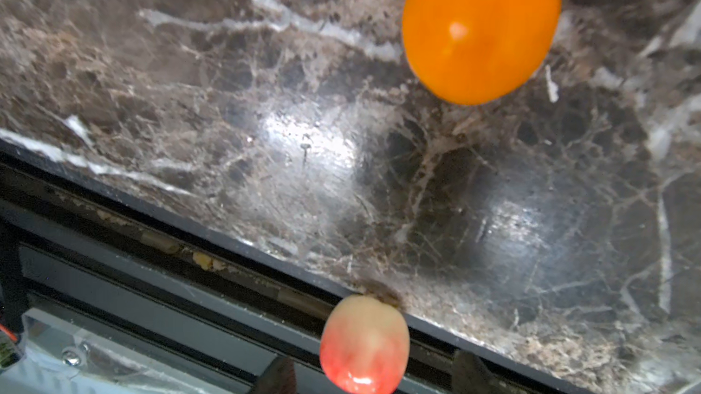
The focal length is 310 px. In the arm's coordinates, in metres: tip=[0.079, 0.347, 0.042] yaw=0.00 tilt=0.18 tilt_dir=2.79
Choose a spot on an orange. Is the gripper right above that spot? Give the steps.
Orange: at (483, 6)
Where the gripper would land: (388, 308)
Error right in the picture ~ 0.019 m
Error up in the picture ~ 0.091 m
Picture right, in the arm's axes = (cos(yaw), sin(yaw)) = (cos(0.00), sin(0.00)) = (1.000, 0.000)
Picture up, in the arm's axes = (-sin(yaw), cos(yaw)) = (0.000, 1.000)
Move = error right * picture right + error up * picture up = 0.019 * (1.000, 0.000) + 0.091 * (0.000, 1.000) = (0.019, 0.091) m
New position = tip + move = (0.079, 0.347) + (0.019, 0.091) = (0.098, 0.438) m
Length of the move = sqrt(0.019**2 + 0.091**2) = 0.093 m
Lined up (within 0.02 m)? 0.093 >= 0.02, so no
